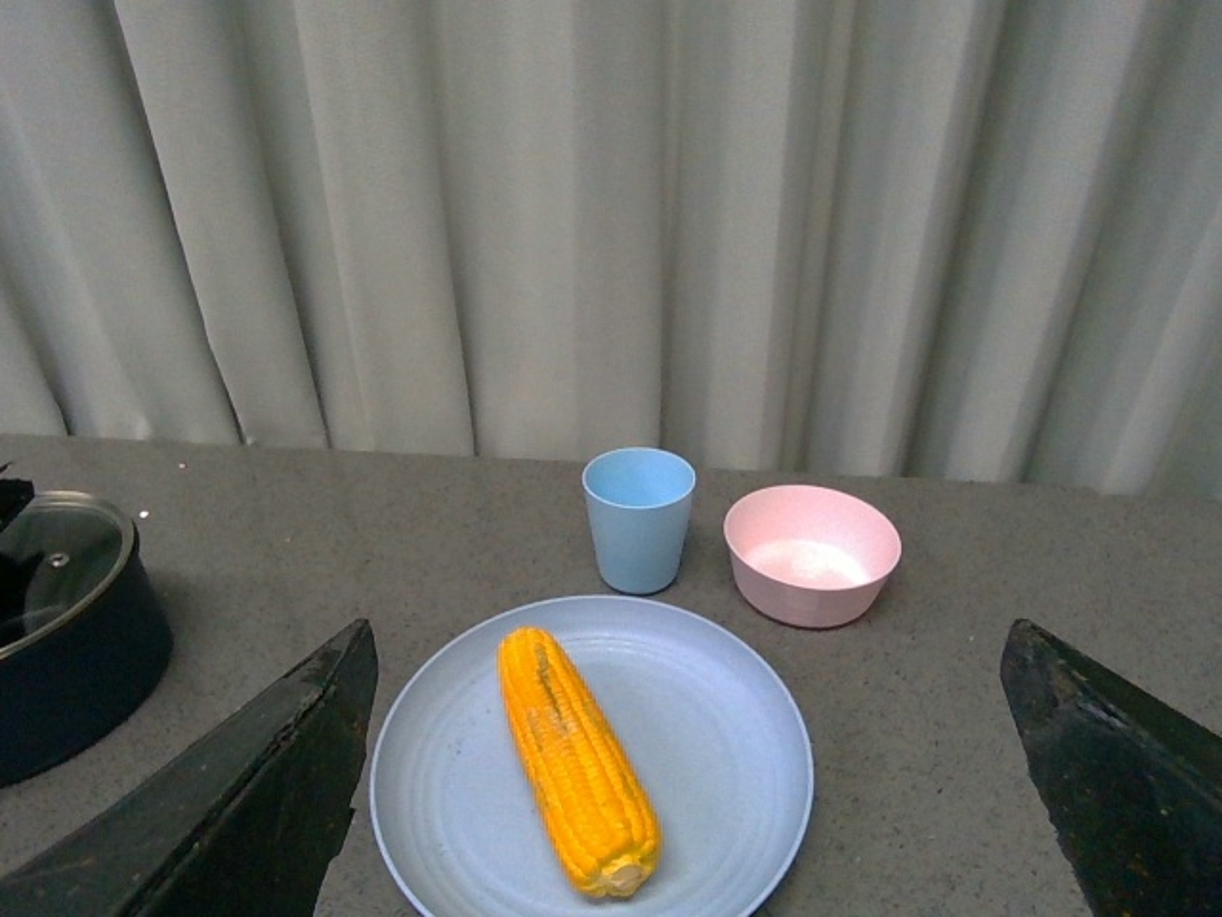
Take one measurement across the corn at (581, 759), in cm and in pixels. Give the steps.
Real span: about 4.7 cm
Endpoints: (529, 783), (620, 742)
Span in the image = sqrt((620 - 529)^2 + (783 - 742)^2) = 100 px
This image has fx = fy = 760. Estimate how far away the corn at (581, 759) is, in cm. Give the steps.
Depth = focal length * real span / span in the image = 760 * 4.7 / 100 = 35.7 cm
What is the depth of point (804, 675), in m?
0.472
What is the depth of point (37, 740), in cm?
40.8
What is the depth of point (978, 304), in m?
0.621
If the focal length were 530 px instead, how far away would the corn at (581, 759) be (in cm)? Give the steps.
Depth = focal length * real span / span in the image = 530 * 4.7 / 100 = 24.9 cm
